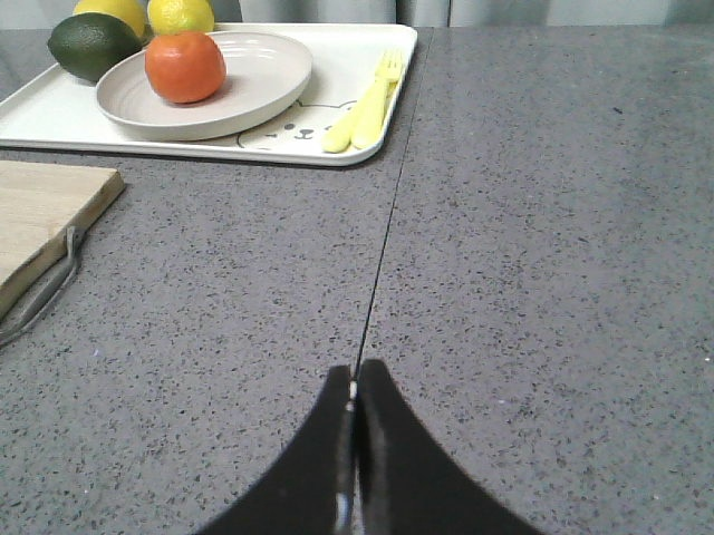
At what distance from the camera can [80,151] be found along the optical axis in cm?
48.1

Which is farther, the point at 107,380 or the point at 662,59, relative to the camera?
the point at 662,59

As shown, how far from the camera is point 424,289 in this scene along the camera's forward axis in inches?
12.95

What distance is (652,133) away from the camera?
1.433ft

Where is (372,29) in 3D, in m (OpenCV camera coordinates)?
(0.020, -0.249, 0.611)

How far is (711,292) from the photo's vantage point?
0.311 metres

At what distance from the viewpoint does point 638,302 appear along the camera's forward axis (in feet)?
1.016

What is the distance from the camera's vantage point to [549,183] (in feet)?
1.305

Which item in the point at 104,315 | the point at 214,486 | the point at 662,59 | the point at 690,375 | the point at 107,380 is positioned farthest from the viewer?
the point at 662,59

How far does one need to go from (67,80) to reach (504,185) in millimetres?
474

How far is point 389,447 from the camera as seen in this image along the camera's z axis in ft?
0.262

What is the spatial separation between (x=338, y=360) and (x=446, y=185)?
0.173 meters

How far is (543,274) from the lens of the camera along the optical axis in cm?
33.1

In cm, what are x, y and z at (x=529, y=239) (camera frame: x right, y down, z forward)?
(11.3, -1.0, 35.6)

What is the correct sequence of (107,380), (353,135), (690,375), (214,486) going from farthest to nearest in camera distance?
(353,135)
(107,380)
(690,375)
(214,486)

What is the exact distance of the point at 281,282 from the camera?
342mm

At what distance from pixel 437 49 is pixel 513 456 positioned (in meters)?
0.458

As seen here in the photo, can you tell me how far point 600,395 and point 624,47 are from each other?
0.427 metres

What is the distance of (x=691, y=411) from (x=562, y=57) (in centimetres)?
40.0

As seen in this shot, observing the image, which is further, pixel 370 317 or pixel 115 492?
pixel 370 317

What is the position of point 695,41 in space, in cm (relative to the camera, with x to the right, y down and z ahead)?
(34.3, -21.4, 55.6)

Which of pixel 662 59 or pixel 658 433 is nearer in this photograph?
pixel 658 433

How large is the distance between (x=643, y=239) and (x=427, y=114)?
214 millimetres
